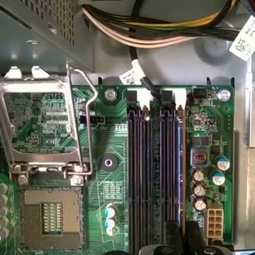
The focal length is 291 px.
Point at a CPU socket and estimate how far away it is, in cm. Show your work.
Pixel: (53, 218)
Edge pixels: (21, 219), (81, 219)
Size in pixels = 81 - 21 = 60 px
Physical size ≈ 3.9 cm
Depth = focal length × physical size / size in pixels = 291 × 3.9 / 60 = 18.9 cm
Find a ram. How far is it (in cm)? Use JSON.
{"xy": [182, 167], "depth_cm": 17.4}
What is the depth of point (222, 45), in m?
0.193
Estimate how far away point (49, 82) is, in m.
0.158
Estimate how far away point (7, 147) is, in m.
0.176
